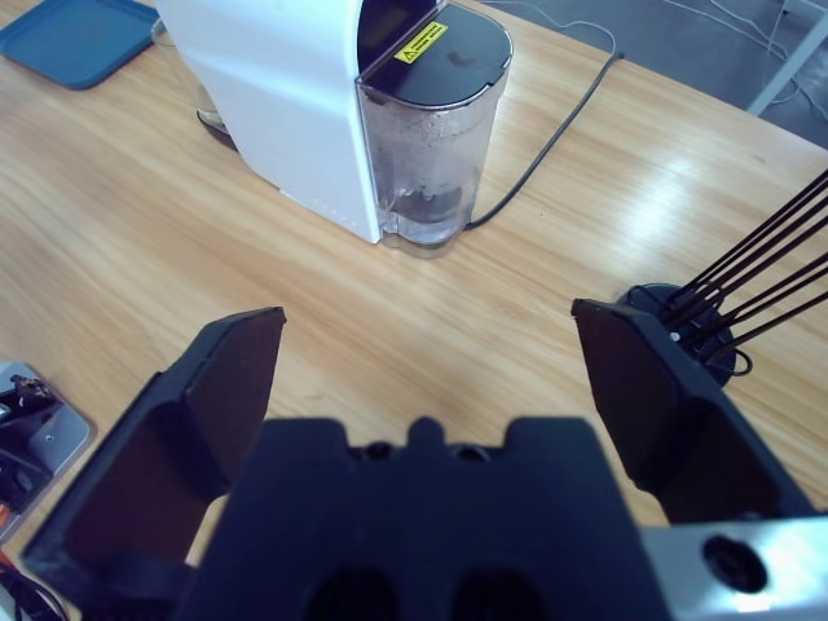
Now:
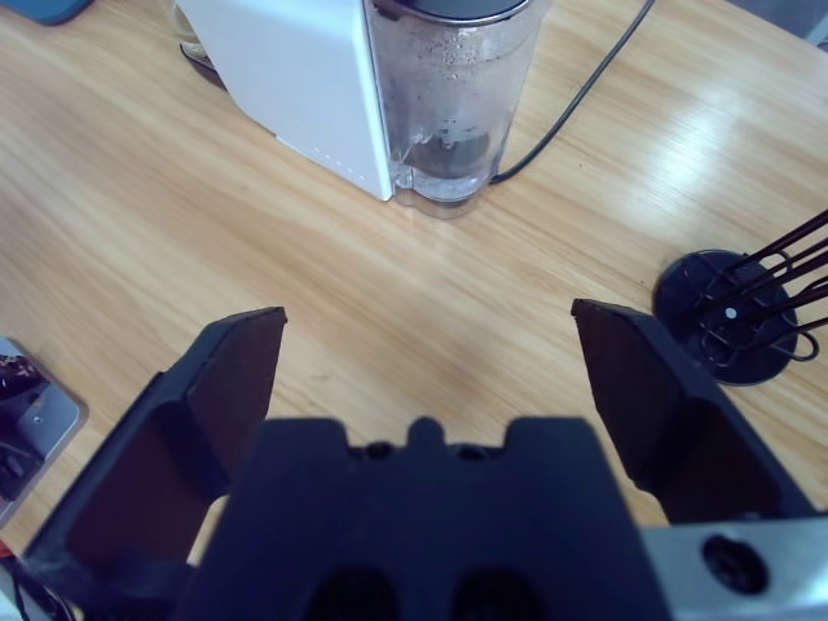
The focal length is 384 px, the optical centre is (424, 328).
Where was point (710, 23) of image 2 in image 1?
[651, 96]
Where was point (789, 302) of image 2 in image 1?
[719, 320]
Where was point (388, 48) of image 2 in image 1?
[377, 124]
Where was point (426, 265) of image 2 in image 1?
[410, 298]
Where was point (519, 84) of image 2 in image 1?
[482, 150]
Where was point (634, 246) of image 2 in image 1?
[590, 281]
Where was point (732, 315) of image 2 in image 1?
[676, 338]
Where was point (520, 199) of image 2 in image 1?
[491, 242]
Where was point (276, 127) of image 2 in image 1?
[278, 182]
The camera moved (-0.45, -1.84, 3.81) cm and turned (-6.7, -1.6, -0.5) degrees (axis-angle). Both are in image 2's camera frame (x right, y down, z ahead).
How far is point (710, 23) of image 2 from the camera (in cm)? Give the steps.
Match in image 1: (651, 96)
Lens distortion: too large to triangulate
Depth ≈ 39.0 cm
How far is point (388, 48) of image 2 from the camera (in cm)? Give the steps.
Match in image 1: (377, 124)
Lens distortion: small
Corrected for the turn = (377, 124) rotated by (6.7, 1.6, 0.5) degrees = (387, 63)
Shift in y = 63 - 48 = 15 px
Pixels from centre = 63 - 328 = -265 px
Depth = (focal length × move down - pixels from centre × move ahead) / shift = (384 × (-1.84) - (-265) × 3.81) / 15 = (-706.56 - (-1009.65)) / 15 = 303.09 / 15 = 20.2 cm
